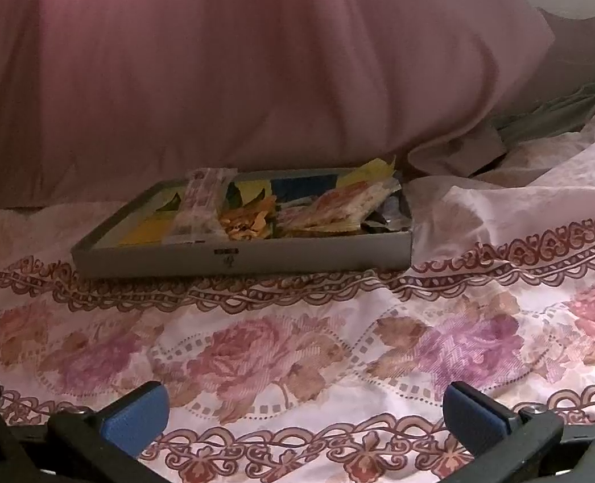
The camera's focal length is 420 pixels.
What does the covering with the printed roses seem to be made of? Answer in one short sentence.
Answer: It seems to be made of fabric.
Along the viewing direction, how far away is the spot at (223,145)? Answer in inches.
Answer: 27.8 inches
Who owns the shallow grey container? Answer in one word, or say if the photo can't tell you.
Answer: Unknown
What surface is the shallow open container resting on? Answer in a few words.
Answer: A pink floral cloth
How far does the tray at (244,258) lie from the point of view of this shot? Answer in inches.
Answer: 14.9 inches
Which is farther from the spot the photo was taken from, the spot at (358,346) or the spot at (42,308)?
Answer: the spot at (42,308)
